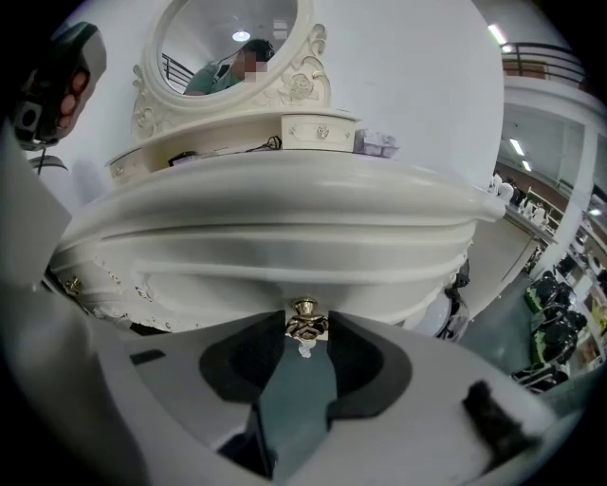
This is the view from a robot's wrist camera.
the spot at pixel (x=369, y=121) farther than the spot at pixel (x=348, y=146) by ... 5.3 cm
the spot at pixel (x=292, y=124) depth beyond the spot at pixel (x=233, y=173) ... 19.5 cm
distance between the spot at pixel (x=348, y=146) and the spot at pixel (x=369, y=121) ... 19.4 cm
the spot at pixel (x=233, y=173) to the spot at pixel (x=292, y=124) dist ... 29.5 cm
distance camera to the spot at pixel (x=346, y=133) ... 28.1 cm
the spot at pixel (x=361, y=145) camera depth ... 28.8 cm
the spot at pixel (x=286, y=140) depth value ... 28.3 cm
